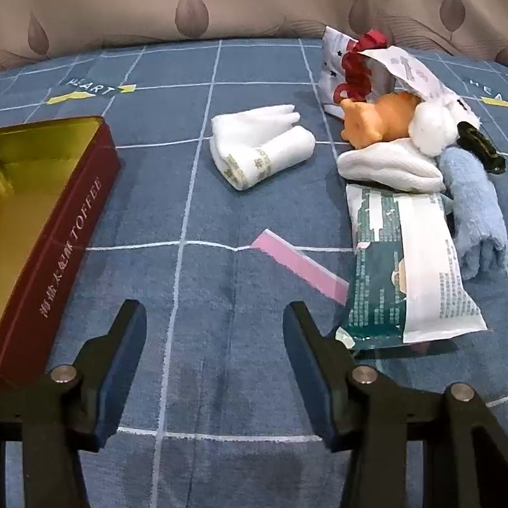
1. If the arm carries something sideways from the orange toy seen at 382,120 to the pink strip, which direction does it move across the picture, right or left? Answer in JSON.
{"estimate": "left"}
2. Suppose the light blue towel seen at 481,239 gets nudged to the right in the picture; would it end up more centred? Answer in JSON.
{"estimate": "no"}
3. A curtain is lowered over the photo from its top edge. Which of the orange toy or the pink strip gets covered first? Answer in JSON.
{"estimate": "the orange toy"}
4. If the orange toy were shoved straight away from the pink strip, which way would it slide in the camera's view, left or right? Answer in JSON.
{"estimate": "right"}
